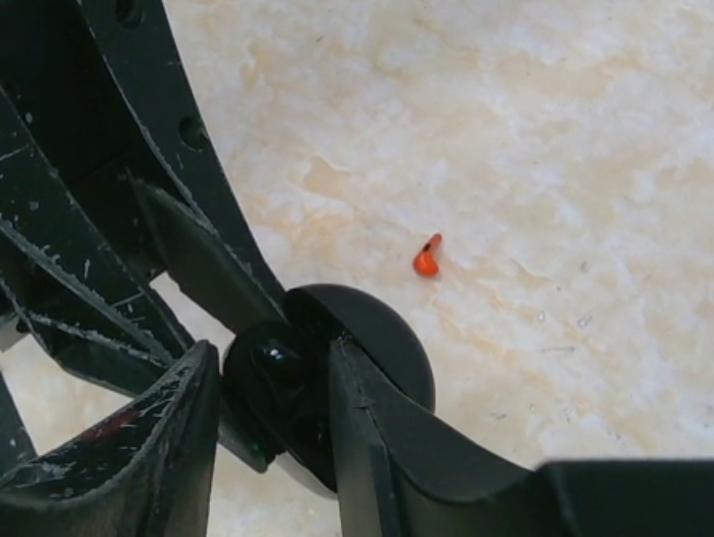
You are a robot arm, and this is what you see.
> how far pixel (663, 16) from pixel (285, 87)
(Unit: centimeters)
30.4 cm
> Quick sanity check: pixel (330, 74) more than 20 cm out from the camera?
Yes
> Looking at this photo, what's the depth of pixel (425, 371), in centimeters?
Depth: 14.6 cm.
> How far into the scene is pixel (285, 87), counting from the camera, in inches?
Its depth is about 18.7 in.
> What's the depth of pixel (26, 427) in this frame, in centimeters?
It's roughly 34.9 cm from the lens.
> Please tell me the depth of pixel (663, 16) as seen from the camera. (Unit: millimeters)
Its depth is about 516 mm.
